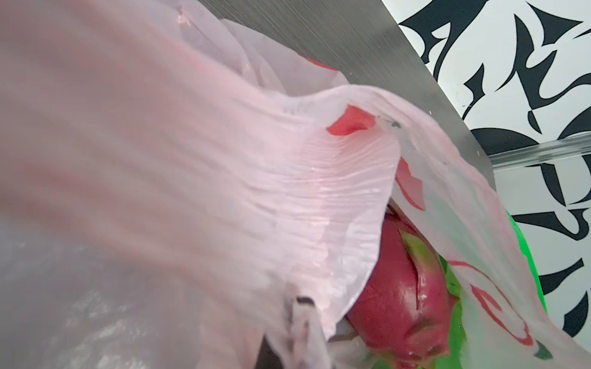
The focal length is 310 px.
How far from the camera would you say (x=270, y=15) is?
0.934 ft

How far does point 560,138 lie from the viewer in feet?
2.67

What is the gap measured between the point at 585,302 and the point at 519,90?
44.1 centimetres

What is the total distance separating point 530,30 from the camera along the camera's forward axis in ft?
1.88

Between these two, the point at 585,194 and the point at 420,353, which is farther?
the point at 585,194

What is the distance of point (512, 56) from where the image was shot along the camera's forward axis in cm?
62.8

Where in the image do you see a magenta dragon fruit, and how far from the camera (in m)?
[402,298], 0.203 m

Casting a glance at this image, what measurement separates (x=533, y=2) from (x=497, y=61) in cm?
12.8

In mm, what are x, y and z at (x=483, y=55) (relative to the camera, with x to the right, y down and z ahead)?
(389, -253, 632)

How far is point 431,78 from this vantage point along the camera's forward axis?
0.64m

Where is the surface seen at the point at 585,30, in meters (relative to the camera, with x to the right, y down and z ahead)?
(0.534, -0.269, 0.561)

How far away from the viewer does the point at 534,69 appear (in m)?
0.65

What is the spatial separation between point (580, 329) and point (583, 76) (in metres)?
0.49

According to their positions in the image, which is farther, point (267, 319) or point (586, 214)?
point (586, 214)

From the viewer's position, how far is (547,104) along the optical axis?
72.6cm

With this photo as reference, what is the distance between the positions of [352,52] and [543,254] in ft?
2.31

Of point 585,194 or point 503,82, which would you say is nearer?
point 503,82

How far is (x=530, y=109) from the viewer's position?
29.26 inches
